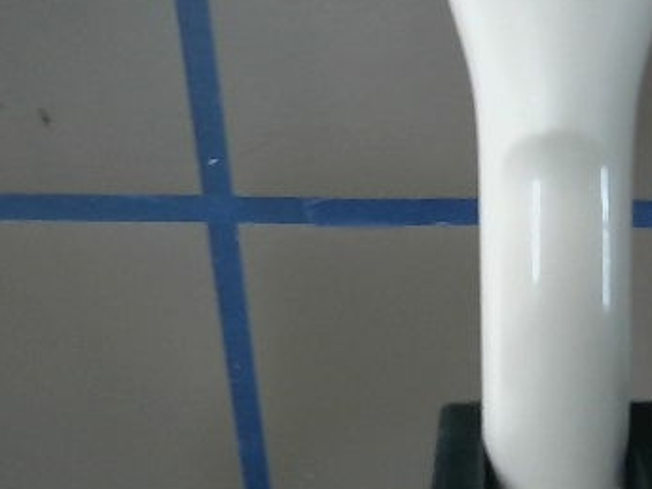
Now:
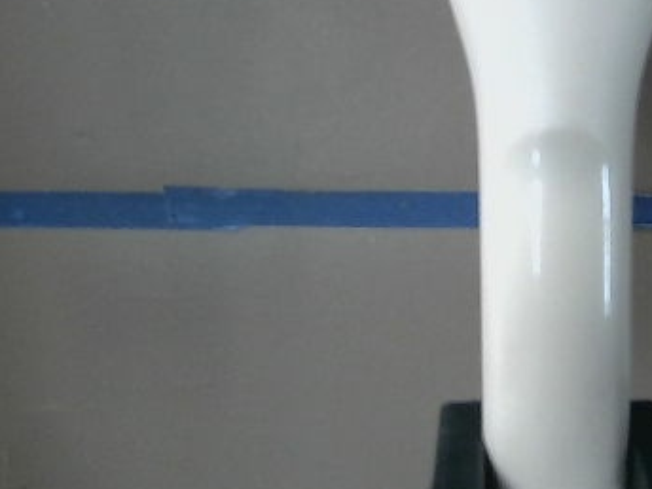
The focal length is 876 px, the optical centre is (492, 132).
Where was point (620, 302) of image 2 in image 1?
moved
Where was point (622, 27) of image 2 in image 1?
moved
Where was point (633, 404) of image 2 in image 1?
on the gripper
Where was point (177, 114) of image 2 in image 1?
out of view
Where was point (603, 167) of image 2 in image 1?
moved
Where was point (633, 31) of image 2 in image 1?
moved
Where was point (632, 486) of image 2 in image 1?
on the gripper
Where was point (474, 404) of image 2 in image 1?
on the gripper
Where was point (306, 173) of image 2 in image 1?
out of view
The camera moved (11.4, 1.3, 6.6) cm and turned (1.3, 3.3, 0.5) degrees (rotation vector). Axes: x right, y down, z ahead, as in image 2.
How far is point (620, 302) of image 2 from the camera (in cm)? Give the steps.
In image 1: it moved, so can't triangulate
Depth by eye ≈ 13.2 cm
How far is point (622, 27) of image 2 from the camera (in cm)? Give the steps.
In image 1: it moved, so can't triangulate
Depth by eye ≈ 12.7 cm
